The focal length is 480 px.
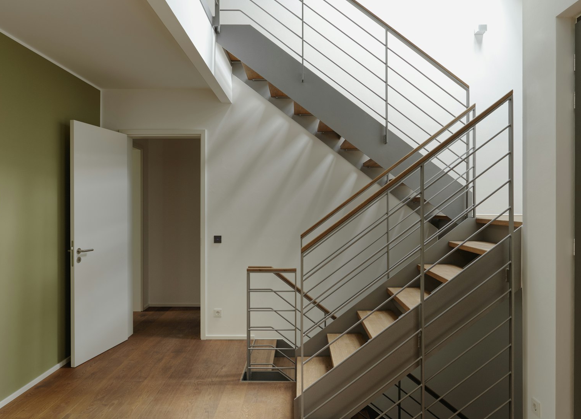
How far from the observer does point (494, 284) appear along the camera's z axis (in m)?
2.63

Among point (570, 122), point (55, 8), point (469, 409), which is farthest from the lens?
point (469, 409)

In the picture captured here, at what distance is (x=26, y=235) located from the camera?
12.3ft

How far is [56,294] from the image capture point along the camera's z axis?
418cm

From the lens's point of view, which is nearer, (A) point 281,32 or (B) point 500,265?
(B) point 500,265

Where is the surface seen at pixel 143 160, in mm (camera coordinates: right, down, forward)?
(-1994, -668, 6598)

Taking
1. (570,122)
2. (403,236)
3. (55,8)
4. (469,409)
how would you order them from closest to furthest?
(570,122) < (55,8) < (469,409) < (403,236)

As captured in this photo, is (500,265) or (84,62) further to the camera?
(84,62)

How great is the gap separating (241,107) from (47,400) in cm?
307

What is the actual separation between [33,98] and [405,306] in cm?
319

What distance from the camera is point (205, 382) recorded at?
3.76 metres

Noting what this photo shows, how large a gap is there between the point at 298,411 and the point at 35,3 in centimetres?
285

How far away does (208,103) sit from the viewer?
16.3 ft

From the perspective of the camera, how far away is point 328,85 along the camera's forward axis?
4.06 m

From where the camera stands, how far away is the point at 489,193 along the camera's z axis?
4.97 m

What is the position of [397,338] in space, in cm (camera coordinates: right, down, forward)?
(60, 72, 266)

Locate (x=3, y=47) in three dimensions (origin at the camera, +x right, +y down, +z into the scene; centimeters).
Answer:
(-198, -112, 339)

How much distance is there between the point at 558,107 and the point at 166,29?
2482 millimetres

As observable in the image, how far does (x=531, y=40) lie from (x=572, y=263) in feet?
3.93

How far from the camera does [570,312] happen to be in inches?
89.1

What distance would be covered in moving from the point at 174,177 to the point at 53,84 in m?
2.75

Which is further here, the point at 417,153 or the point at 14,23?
the point at 417,153

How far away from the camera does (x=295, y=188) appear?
491 cm
